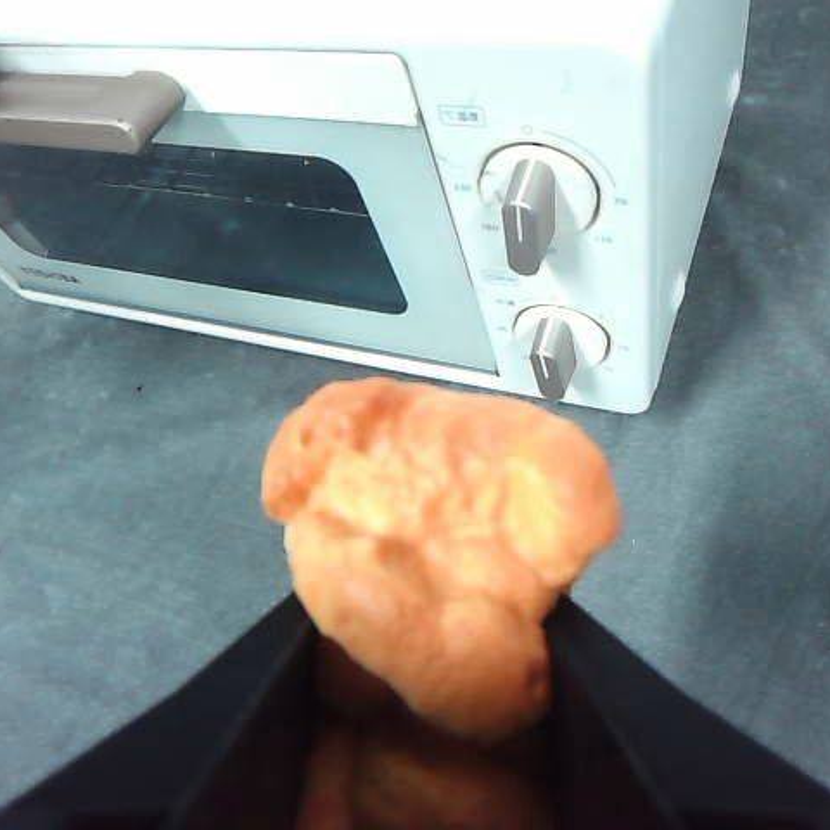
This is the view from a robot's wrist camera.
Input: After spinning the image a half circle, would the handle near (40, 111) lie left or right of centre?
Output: right
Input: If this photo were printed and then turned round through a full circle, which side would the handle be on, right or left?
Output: left
